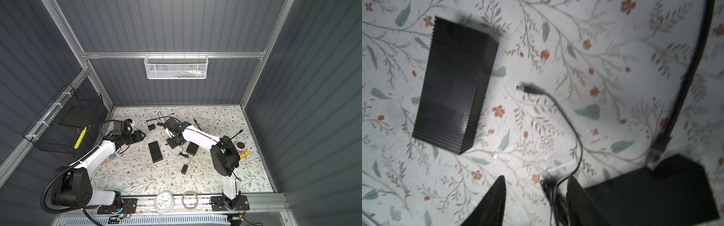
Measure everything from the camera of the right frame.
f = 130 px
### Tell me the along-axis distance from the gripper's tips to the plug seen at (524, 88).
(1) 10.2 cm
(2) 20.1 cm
(1)

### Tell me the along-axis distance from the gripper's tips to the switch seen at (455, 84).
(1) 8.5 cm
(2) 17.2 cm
(1)

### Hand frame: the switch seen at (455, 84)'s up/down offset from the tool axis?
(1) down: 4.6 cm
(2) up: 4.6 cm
(2)

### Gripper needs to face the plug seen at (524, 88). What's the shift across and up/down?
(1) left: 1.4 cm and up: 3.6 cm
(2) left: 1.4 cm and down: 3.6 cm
(1)

